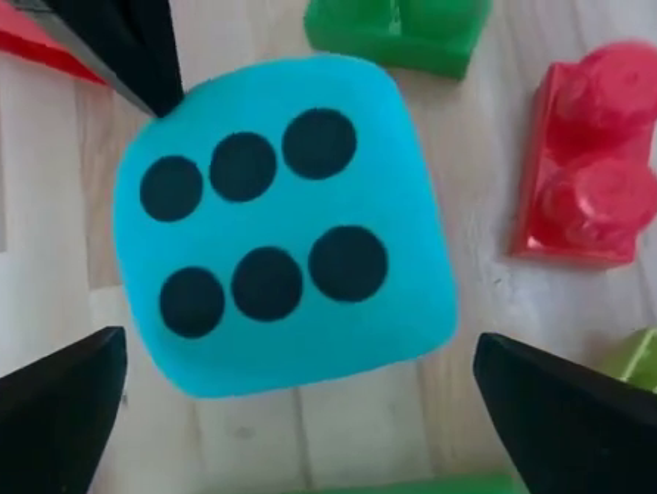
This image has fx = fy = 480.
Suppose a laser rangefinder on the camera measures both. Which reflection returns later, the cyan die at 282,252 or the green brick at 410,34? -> The green brick
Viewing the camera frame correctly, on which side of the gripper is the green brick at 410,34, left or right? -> Right
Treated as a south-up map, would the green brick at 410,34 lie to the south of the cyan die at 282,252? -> Yes
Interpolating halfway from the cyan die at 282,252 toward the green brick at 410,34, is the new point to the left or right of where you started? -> Right
